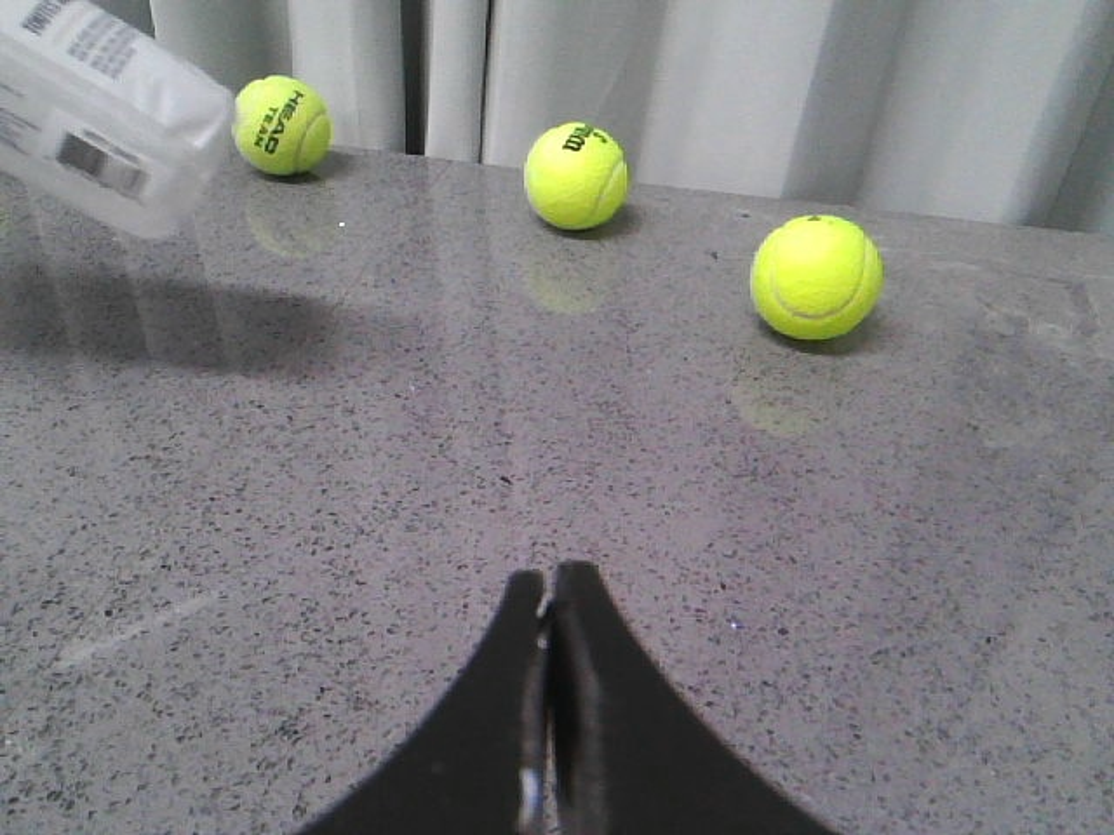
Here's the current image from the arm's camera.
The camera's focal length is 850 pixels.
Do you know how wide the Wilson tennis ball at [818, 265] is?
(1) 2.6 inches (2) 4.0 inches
1
